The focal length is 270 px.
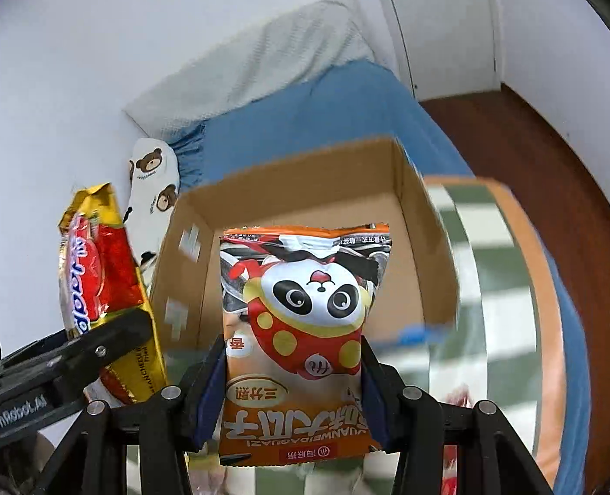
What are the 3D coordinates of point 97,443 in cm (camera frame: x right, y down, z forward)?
(-5.5, 5.1, 4.0)

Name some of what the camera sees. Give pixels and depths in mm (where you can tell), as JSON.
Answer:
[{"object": "box", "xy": [423, 255]}, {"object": "panda bag", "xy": [303, 337], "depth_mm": 97}]

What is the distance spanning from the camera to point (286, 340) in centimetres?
9.6

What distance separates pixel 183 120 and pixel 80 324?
1676 mm

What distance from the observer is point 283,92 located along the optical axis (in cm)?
131.3

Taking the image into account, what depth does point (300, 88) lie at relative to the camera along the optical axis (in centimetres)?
127.3

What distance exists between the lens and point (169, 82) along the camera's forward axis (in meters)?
1.220

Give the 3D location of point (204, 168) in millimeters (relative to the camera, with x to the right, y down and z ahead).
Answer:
(-489, -401, 1230)

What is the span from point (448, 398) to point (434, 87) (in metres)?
1.943

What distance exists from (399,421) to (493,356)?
0.278 meters

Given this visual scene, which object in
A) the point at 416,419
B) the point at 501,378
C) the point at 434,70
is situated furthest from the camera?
the point at 434,70

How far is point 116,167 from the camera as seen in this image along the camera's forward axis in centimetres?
114.8

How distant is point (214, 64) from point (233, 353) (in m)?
1.606

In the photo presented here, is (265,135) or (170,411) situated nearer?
(170,411)

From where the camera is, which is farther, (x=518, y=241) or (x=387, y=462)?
(x=518, y=241)

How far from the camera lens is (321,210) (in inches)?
16.34

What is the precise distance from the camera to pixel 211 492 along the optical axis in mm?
248

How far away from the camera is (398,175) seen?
356 millimetres
